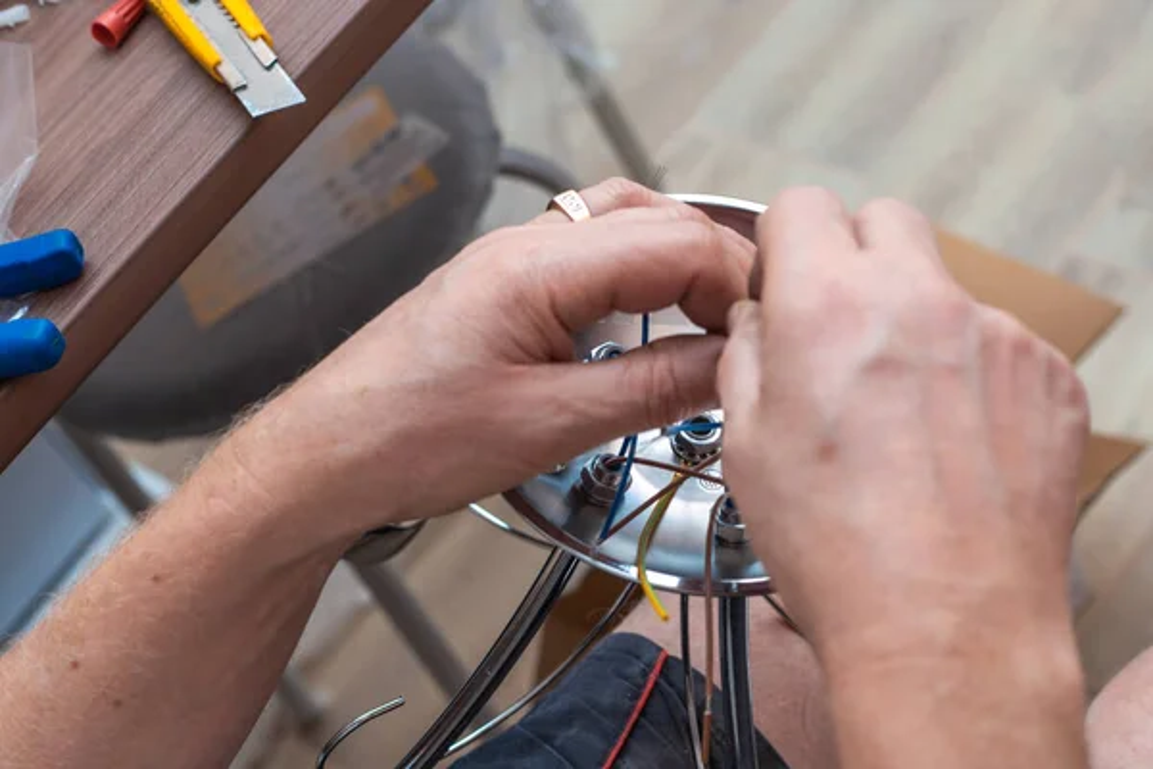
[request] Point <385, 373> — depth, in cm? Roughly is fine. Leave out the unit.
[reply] 50
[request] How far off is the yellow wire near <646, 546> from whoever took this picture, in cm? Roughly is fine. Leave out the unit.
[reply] 54
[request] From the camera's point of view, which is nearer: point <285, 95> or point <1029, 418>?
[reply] point <1029, 418>
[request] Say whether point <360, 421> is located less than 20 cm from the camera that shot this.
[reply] No.
